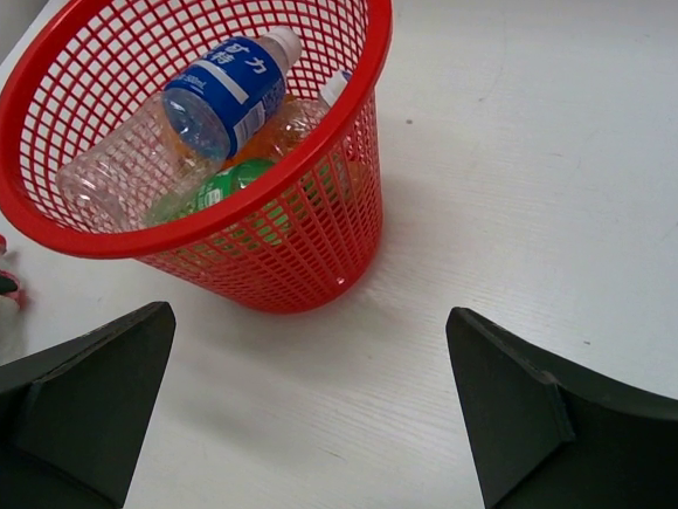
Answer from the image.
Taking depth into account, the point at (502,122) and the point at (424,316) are 21.2 cm apart.
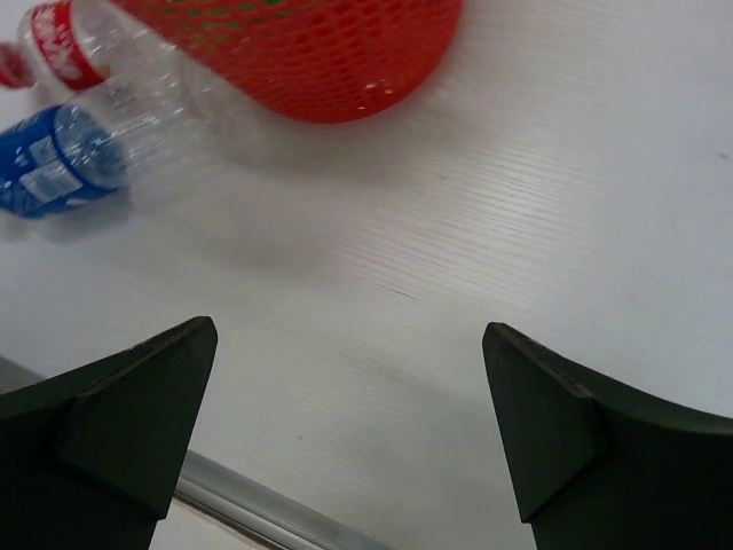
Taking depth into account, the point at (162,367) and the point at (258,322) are 20.6 cm apart.
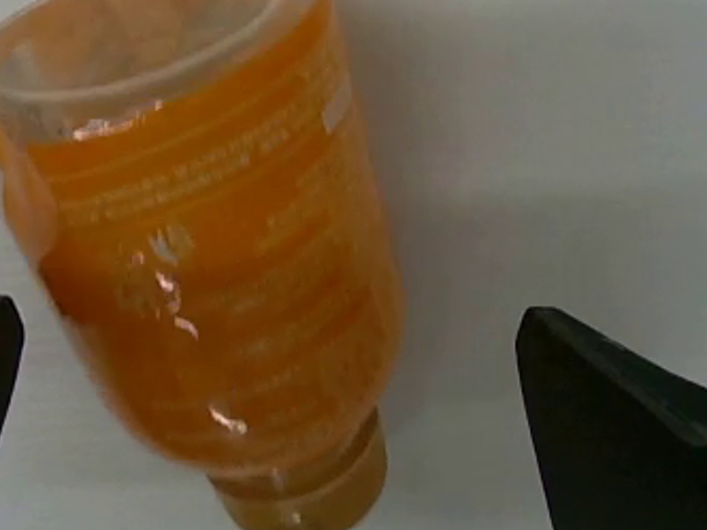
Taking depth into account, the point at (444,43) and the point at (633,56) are 4.2 cm apart.
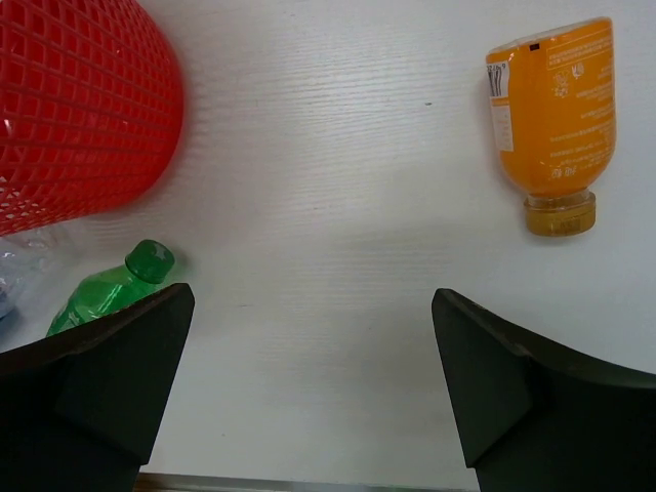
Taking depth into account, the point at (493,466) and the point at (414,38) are 27.6 cm apart.
